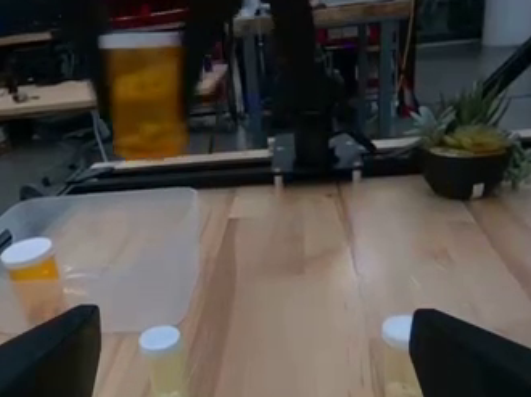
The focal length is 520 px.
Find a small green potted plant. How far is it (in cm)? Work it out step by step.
Position in the image: (475, 155)
Opposite edges: (450, 100), (492, 194)
Size in the image = √((492 - 450)² + (194 - 100)²) = 103 px
True size ≈ 12.2 cm
Depth = focal length · true size / size in the image = 520 · 12.2 / 103 = 61.6 cm
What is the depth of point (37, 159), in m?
4.140
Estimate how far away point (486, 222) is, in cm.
55.2
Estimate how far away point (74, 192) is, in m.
0.801
